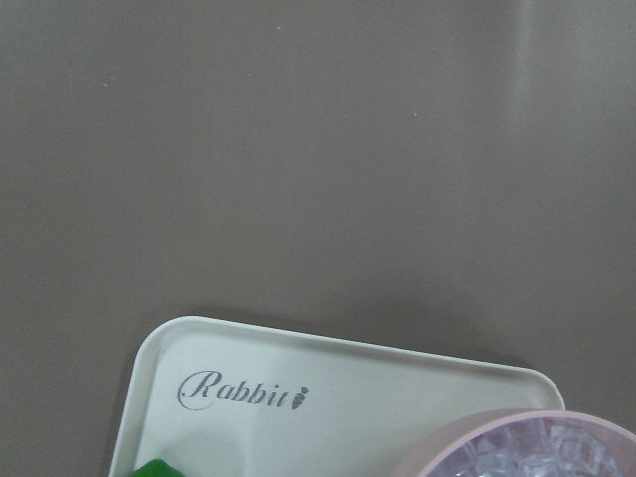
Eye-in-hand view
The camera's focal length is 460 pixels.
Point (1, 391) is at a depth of 11.5 inches.
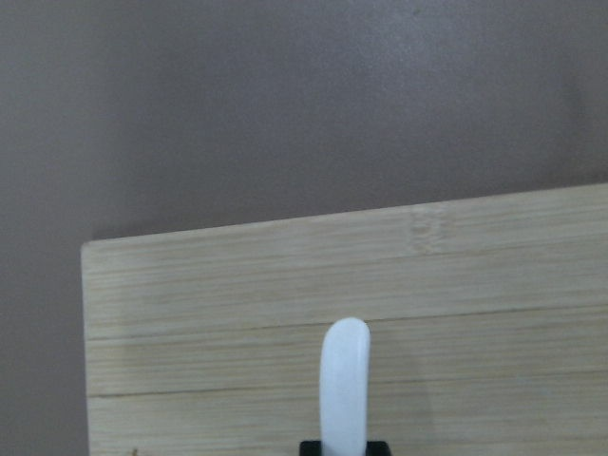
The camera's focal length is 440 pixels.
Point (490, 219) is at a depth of 6.3 inches.
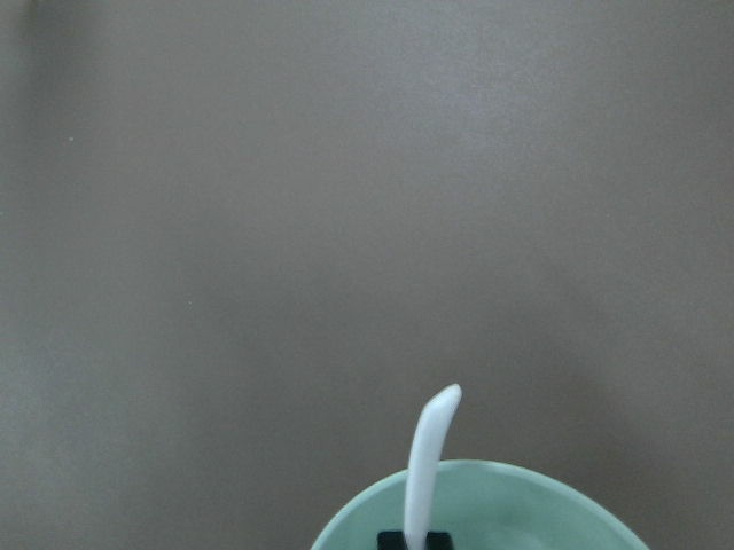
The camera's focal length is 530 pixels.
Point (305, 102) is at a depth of 11.6 inches.
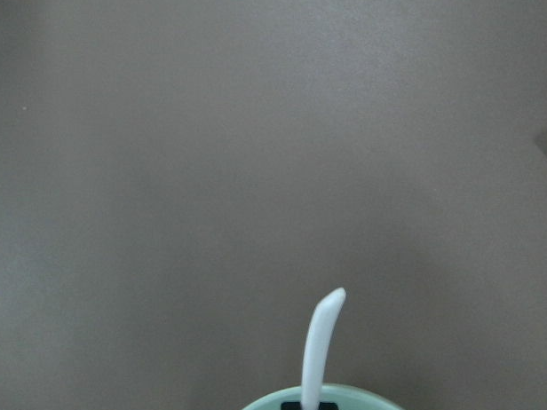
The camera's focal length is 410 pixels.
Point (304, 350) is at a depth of 9.7 inches.
